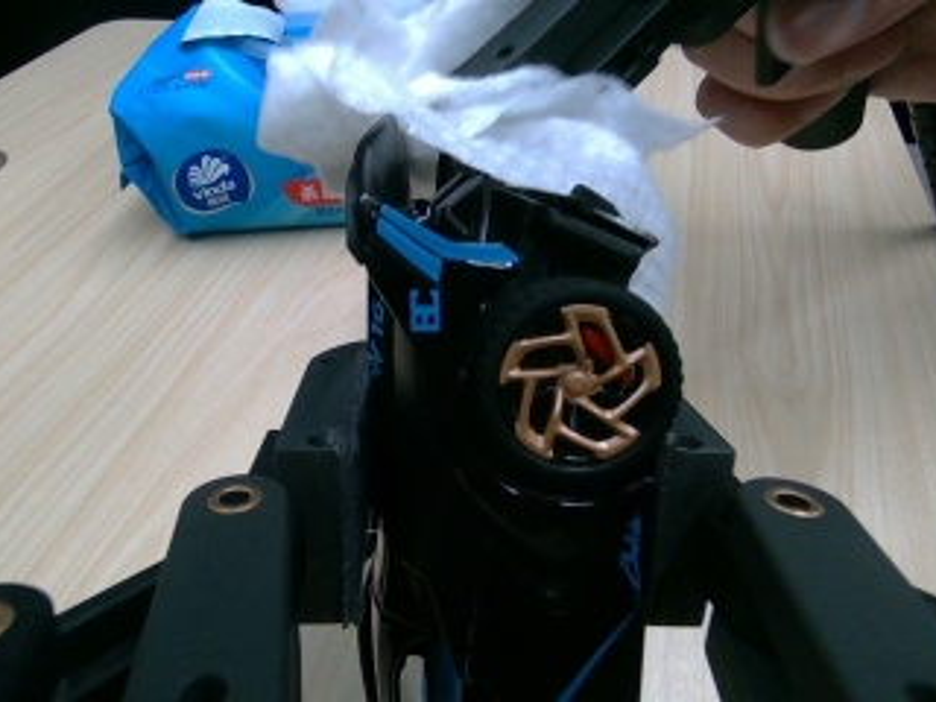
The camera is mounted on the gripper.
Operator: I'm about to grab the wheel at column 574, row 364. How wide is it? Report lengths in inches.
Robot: 0.9 in.
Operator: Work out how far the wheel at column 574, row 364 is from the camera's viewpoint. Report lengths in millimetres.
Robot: 71 mm.
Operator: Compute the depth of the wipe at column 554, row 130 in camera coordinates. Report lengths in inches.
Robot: 3.2 in.
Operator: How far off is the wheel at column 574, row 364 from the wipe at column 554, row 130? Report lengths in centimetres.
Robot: 3.1 cm.
